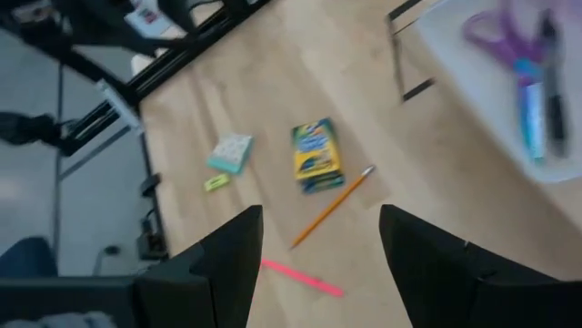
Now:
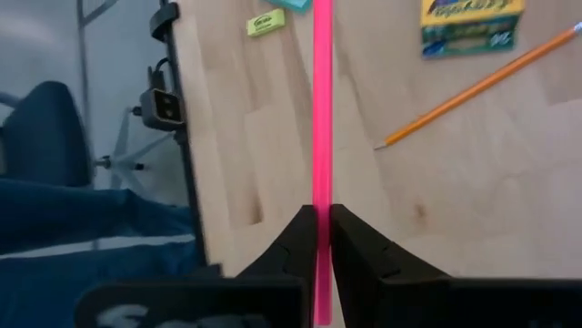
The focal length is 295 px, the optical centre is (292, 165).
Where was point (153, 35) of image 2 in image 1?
[142, 195]
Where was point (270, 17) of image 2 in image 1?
[220, 178]
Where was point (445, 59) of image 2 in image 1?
[314, 193]
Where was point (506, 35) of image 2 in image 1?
[340, 177]
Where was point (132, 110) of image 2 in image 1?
[105, 250]
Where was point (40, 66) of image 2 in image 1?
[10, 222]
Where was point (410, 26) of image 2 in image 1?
[296, 177]
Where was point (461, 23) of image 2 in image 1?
[314, 176]
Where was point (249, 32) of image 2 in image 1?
[207, 188]
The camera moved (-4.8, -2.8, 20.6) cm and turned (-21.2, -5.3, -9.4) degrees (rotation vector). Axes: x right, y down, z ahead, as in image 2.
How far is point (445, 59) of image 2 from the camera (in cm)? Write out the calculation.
In image 1: (314, 193)
Lens distortion: small
Without the rotation = (314, 193) rotated by (21.2, 5.3, 9.4) degrees = (347, 88)
Shift in x = 347 - 445 = -98 px
Pixels from centre = 347 - 292 = 55 px
Depth = (focal length * move right - pixels from centre * move ahead) / shift = (295 * (-4.8) - 55 * 20.6) / (-98) = (-1416 - 1133) / (-98) = -2549 / (-98) = 26.0 cm
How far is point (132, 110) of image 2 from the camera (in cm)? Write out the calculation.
In image 1: (105, 250)
Lens distortion: small
Without the rotation = (105, 250) rotated by (21.2, 5.3, 9.4) degrees = (142, 110)
Shift in x = 142 - 132 = 10 px
Pixels from centre = 142 - 292 = -150 px
Depth = (focal length * move right - pixels from centre * move ahead) / shift = (295 * (-4.8) - (-150) * 20.6) / 10 = (-1416 - (-3090)) / 10 = 1674 / 10 = 167.4 cm
